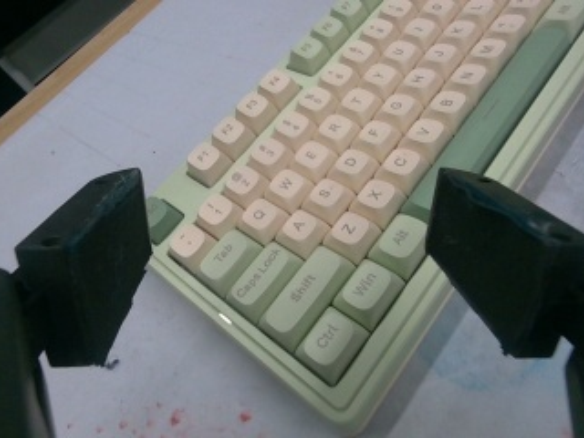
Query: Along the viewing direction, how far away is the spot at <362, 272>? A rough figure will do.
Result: 15 centimeters
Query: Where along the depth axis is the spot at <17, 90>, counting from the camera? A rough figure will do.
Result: 138 centimeters
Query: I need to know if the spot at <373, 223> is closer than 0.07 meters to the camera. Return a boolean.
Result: False
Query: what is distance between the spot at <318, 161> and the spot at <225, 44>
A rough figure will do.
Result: 19 centimeters
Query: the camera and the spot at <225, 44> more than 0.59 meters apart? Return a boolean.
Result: False
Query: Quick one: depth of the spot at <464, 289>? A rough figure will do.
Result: 10 centimeters
